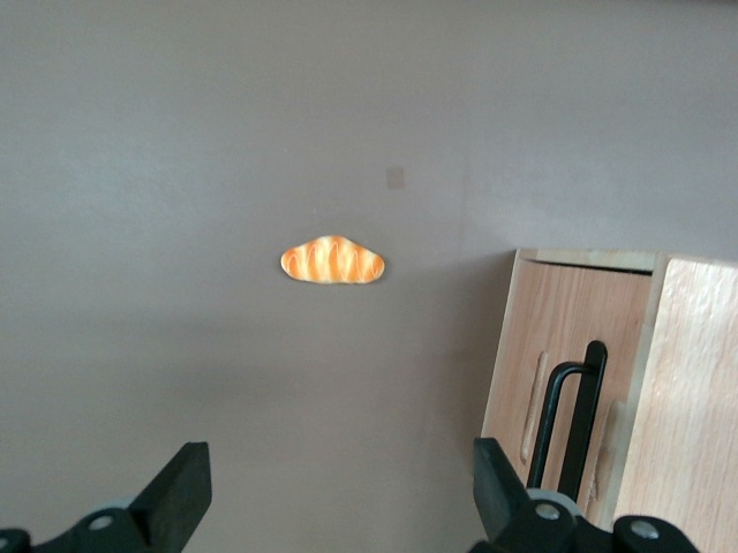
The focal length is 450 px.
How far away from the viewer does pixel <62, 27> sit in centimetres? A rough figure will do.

That's 59 cm.

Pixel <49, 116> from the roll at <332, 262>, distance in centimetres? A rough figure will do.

approx 43 cm

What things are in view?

A bread-like item, a wooden cabinet with a black handle, and gripper fingers

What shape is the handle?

The handle is a long bar with a bend at its end.

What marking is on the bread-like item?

Orange-brown stripes

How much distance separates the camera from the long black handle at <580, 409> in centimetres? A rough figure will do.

About 37 cm.

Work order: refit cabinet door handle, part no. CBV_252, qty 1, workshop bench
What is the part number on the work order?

The part number is CBV_252.

